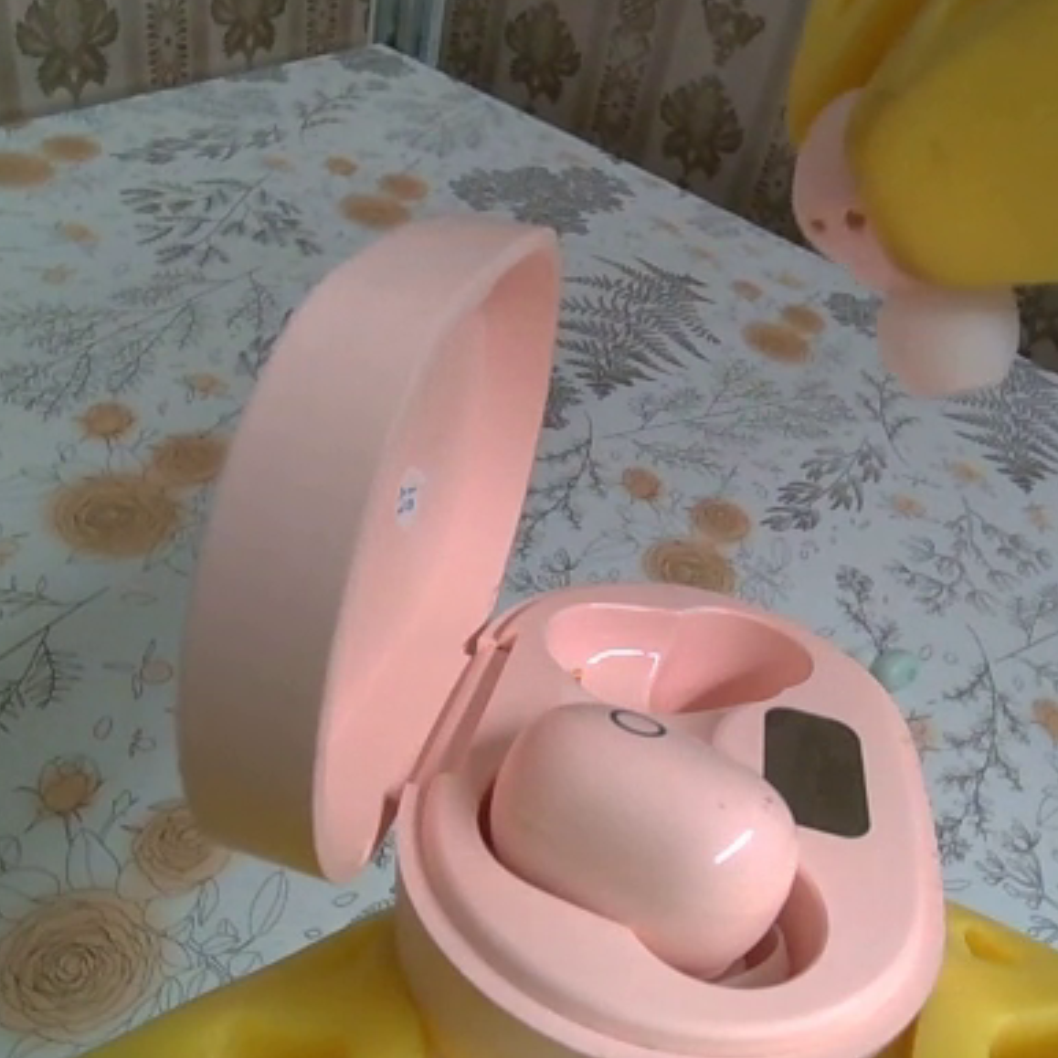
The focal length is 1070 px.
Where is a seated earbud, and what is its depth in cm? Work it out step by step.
Location: (620, 815)
Endpoints: (511, 751), (779, 906)
Apparent size = sqrt((779 - 511)**2 + (906 - 751)**2) = 310 px
Physical size ~ 2.0 cm
Depth = focal length * physical size / apparent size = 1070 * 2.0 / 310 = 6.9 cm
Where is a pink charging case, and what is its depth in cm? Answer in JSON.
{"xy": [382, 472], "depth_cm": 6.1}
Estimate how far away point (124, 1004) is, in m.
0.269
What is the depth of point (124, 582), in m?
0.366
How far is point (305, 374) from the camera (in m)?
0.062
